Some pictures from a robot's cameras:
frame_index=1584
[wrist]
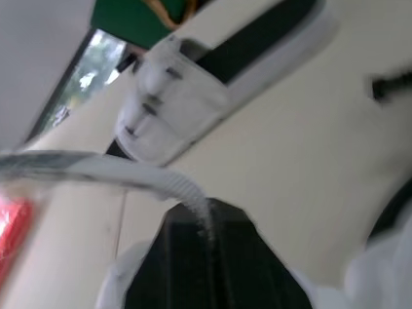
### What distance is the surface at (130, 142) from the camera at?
~31.3 cm

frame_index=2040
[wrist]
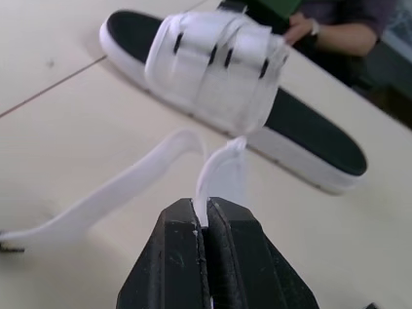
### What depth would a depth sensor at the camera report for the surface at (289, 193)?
~31.8 cm

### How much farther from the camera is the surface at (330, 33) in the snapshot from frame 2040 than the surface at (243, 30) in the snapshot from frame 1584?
68.3 cm

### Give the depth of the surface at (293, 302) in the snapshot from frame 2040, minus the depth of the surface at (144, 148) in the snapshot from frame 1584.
-24.6 cm

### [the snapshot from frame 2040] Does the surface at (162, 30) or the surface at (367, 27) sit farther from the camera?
The surface at (367, 27)

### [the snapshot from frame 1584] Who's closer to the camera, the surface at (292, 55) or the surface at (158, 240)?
The surface at (158, 240)

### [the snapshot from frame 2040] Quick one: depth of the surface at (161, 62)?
~29.3 cm

